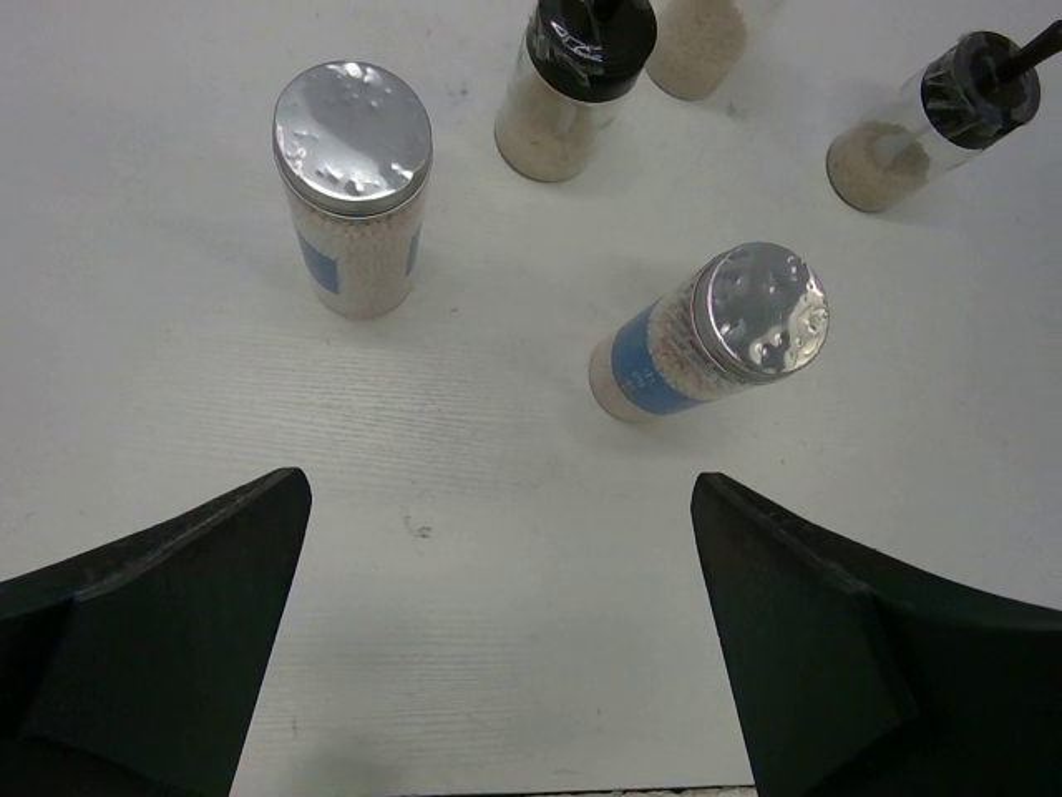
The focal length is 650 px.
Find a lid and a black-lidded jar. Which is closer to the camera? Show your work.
Lid: at (352, 128), depth ≈ 22.9 cm
Black-lidded jar: at (584, 48), depth ≈ 30.1 cm
Depths: 22.9 < 30.1
Closer to the camera: lid
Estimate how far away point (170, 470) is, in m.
0.334
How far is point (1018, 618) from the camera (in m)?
0.065
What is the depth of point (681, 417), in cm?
40.2
